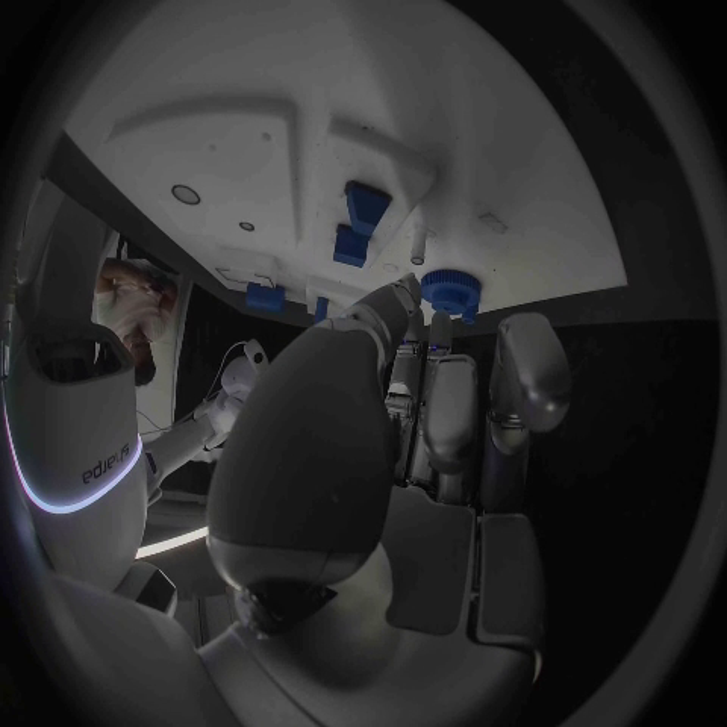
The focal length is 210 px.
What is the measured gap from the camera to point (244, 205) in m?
0.10

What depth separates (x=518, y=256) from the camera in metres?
0.12

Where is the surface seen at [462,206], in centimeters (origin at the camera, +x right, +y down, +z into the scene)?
(5.5, -7.1, 9.5)

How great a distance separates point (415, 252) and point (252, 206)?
11.2 cm

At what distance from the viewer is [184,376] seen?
3.955ft

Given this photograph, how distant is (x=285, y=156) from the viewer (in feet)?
0.24

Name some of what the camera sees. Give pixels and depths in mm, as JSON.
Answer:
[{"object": "blue round knob", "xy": [450, 290], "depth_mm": 170}]

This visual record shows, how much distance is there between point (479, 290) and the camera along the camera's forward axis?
0.546ft

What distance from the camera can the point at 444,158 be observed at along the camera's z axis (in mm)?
71

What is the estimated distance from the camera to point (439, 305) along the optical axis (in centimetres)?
18.4

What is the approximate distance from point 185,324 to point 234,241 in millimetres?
1585

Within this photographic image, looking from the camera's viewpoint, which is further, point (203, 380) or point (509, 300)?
point (203, 380)

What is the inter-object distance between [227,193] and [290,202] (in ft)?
0.14

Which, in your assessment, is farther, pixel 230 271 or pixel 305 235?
pixel 230 271

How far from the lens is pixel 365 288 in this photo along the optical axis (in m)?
0.24

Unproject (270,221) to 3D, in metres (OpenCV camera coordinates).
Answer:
(-0.068, -0.081, 0.124)

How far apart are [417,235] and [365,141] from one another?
2.67 inches

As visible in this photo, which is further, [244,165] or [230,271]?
[230,271]
